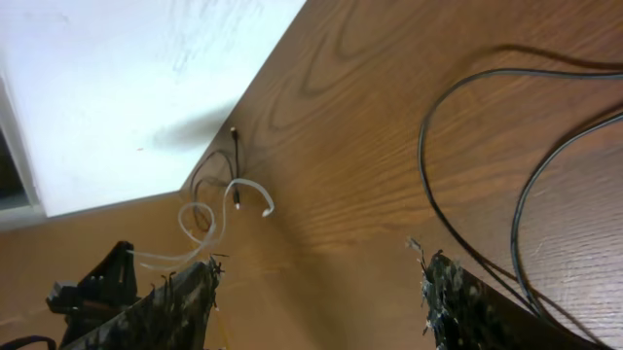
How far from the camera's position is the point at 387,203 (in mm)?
412

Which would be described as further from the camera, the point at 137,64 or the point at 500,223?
the point at 137,64

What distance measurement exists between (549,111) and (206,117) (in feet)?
1.93

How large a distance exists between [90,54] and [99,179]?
0.43 meters

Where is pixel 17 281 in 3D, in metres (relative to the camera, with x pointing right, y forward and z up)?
(-0.697, 0.749, -0.259)

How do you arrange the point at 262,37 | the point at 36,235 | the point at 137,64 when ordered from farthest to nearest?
the point at 36,235, the point at 262,37, the point at 137,64

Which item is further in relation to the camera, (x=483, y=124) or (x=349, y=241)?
(x=349, y=241)

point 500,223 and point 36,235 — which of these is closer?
point 500,223

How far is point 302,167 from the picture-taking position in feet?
1.75

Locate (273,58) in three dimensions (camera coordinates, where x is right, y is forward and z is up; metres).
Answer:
(-0.061, 0.544, 0.197)

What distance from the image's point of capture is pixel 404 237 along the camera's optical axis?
402 mm

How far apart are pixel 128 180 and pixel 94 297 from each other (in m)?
0.47

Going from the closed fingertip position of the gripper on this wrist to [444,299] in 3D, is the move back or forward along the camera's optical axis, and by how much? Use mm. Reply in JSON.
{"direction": "back", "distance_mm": 17}

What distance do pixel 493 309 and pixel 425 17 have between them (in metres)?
0.34

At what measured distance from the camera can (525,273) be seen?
303mm

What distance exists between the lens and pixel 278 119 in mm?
561

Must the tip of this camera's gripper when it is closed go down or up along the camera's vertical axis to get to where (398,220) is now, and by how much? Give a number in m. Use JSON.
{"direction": "down", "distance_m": 0.025}

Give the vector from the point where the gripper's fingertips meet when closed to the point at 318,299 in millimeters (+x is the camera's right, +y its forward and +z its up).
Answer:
(18, 466, -191)

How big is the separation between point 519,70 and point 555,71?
27 mm

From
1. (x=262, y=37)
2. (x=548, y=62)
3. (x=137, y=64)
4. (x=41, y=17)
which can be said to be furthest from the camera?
(x=262, y=37)

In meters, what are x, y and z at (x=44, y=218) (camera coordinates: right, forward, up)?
(-0.695, 0.822, -0.119)

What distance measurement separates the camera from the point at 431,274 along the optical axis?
87mm

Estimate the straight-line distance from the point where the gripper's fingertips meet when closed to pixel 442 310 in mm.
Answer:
37

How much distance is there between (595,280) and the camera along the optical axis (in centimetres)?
26.4

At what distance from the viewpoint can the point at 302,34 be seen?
479 mm

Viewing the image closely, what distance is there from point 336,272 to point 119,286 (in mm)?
320

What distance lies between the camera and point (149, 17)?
391 mm
